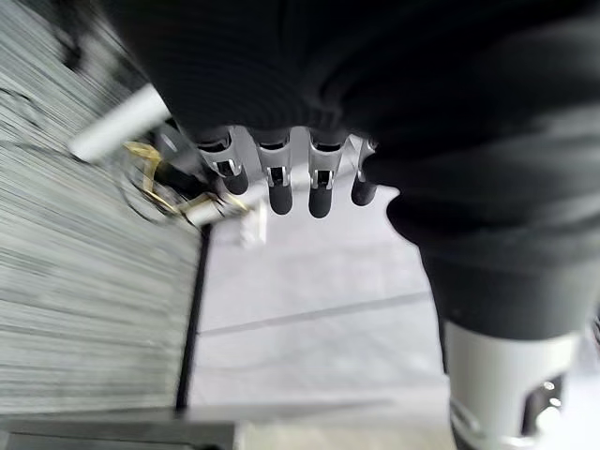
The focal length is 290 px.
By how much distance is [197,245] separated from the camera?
959 mm

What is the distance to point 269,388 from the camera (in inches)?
26.51

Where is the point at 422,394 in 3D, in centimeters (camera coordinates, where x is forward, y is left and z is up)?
(54.6, -21.4, -28.1)

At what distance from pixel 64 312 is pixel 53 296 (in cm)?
3.8

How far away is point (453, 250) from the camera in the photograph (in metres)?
0.06

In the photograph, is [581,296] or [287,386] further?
[287,386]

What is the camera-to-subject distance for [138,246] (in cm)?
78.6

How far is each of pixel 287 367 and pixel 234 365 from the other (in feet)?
0.49

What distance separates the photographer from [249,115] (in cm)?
7.6

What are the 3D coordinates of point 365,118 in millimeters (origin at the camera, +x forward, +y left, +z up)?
(58, -12, 25)

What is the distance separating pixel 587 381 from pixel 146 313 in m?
0.91

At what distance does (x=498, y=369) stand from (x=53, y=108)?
0.93 meters

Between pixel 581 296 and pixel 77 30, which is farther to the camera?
pixel 77 30

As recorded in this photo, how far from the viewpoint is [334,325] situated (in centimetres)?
66.6

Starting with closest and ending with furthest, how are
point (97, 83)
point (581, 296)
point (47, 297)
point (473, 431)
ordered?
point (581, 296) → point (473, 431) → point (47, 297) → point (97, 83)

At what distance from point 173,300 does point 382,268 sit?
0.60 m

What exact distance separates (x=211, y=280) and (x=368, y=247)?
1.554 ft

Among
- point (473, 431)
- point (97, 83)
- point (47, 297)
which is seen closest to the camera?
point (473, 431)

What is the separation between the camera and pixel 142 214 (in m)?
0.81

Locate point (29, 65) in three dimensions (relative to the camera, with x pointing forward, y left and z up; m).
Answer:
(0.639, 0.615, 0.394)

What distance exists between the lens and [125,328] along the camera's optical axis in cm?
70.9

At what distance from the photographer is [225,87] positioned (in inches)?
2.66
